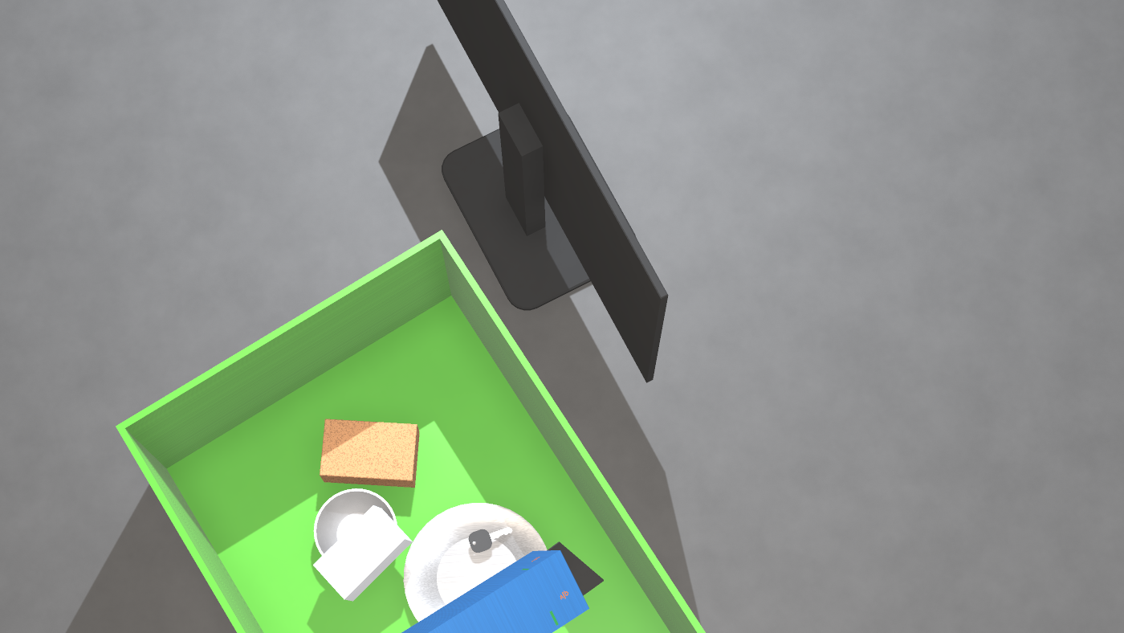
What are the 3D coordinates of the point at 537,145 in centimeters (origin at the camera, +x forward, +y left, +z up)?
(202.5, 2.6, 18.0)

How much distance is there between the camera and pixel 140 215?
2300mm

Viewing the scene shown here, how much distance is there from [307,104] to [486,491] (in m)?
0.527

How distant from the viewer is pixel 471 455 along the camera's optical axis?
221.7 cm

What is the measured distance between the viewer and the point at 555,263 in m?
2.273

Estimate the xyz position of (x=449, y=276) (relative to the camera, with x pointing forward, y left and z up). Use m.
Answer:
(2.181, 0.128, 0.045)

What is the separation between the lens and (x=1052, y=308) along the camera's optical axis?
2.267m

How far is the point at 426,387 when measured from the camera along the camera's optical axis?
2239 millimetres

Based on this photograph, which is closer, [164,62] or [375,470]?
[375,470]

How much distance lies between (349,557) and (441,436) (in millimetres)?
192

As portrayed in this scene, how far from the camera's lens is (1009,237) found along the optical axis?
229.0 centimetres

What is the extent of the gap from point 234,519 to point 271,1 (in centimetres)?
64.6

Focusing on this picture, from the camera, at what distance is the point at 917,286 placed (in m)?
2.274

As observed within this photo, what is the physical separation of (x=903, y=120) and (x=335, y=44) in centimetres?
69.9

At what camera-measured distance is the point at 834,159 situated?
2.318 metres
